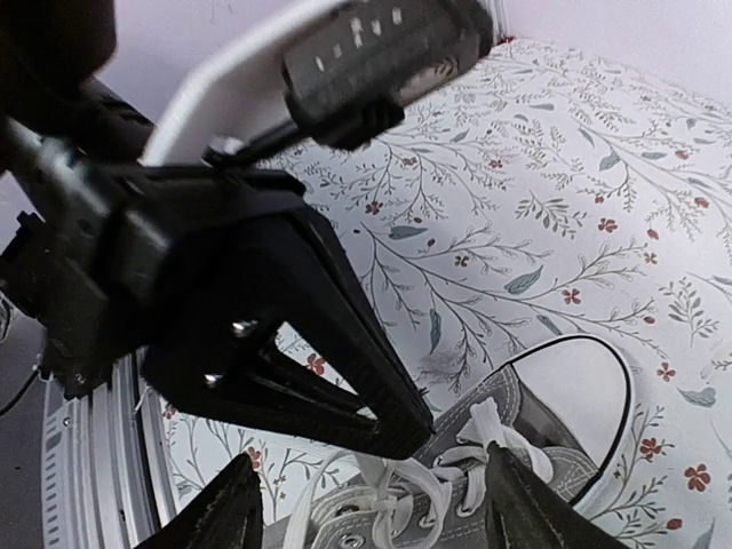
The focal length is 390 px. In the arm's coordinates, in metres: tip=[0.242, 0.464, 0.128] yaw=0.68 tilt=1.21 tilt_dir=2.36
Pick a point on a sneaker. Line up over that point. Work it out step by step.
Sneaker: at (555, 406)
Where the gripper would land: (412, 502)
Offset right in the picture ≈ 0.066 m
Offset up in the picture ≈ 0.037 m
Picture right, in the arm's axes = (cos(yaw), sin(yaw)) = (cos(0.68), sin(0.68)) = (0.778, 0.629)
Picture up, in the arm's axes = (-sin(yaw), cos(yaw)) = (-0.629, 0.778)
Move = offset right · picture right + offset up · picture up = 0.066 · (0.778, 0.629) + 0.037 · (-0.629, 0.778) = (0.028, 0.070) m
Goal = tip + move = (0.242, 0.464) + (0.028, 0.070) = (0.270, 0.534) m
Distance to move = √(0.028² + 0.070²) = 0.075 m
Lined up to begin with (within 0.02 m)? 0.075 ≥ 0.02, so no
